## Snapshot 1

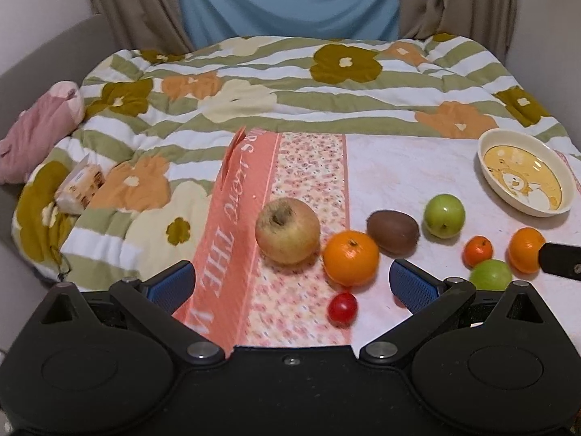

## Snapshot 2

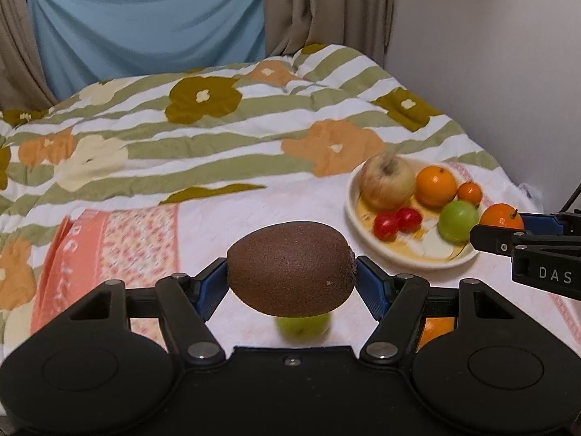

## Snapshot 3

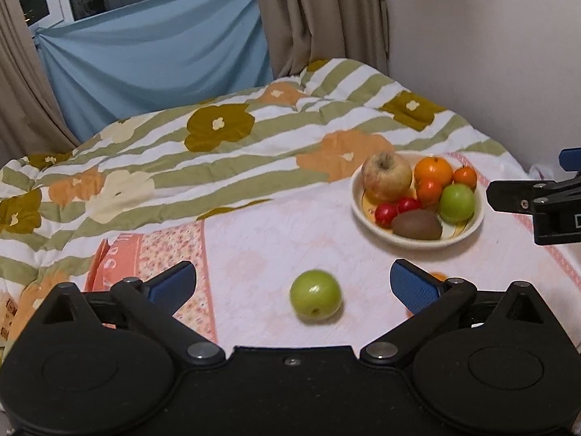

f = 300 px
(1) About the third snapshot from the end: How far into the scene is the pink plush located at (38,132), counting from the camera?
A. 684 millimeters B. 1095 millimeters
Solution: A
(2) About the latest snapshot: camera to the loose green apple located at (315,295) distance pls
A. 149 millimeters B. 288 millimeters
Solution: B
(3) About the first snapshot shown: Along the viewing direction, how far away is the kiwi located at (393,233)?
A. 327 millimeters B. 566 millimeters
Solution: A
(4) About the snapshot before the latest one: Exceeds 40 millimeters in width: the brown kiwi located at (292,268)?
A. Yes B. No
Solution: A
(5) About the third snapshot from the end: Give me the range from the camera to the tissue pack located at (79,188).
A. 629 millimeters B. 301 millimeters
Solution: A
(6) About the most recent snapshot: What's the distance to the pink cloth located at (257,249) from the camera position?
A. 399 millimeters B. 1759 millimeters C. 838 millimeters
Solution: A
